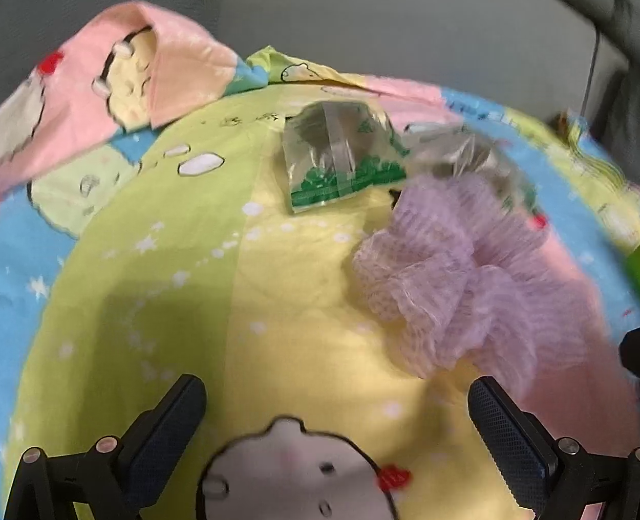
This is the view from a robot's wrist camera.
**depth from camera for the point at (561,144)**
40.6 cm.

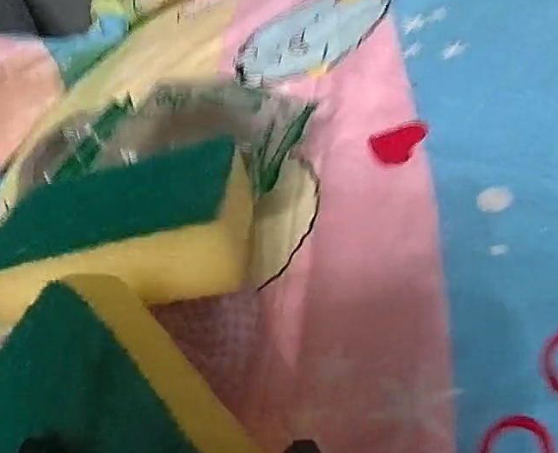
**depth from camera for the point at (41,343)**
11.5 cm.

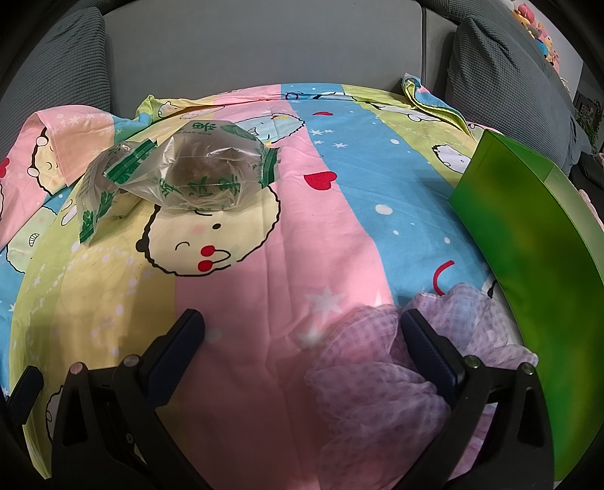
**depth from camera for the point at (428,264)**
12.9 cm.

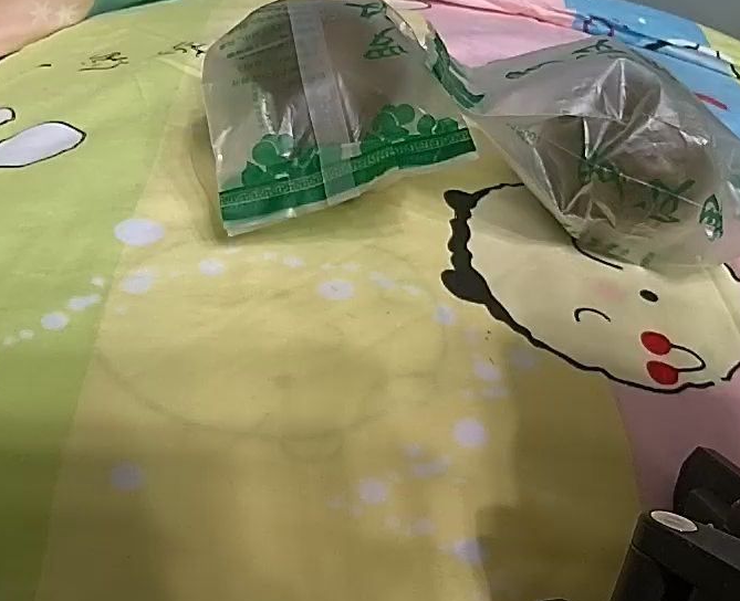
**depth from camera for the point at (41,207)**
18.3 cm.

